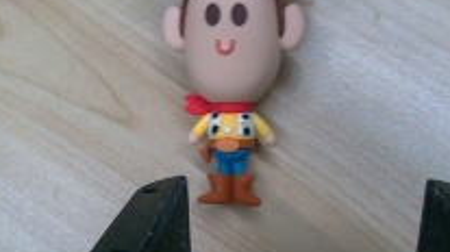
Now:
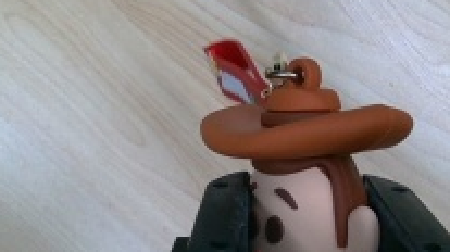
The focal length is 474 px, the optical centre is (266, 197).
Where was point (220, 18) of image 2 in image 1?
out of view
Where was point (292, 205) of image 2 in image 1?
moved
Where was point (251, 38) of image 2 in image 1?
out of view
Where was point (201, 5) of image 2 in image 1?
out of view
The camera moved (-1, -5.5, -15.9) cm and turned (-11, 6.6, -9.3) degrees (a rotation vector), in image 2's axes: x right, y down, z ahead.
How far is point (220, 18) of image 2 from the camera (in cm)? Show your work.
In image 1: out of view, so can't triangulate
Depth by eye ≈ 27.1 cm
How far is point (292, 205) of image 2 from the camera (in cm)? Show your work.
In image 1: it moved, so can't triangulate
Depth by eye ≈ 9.3 cm
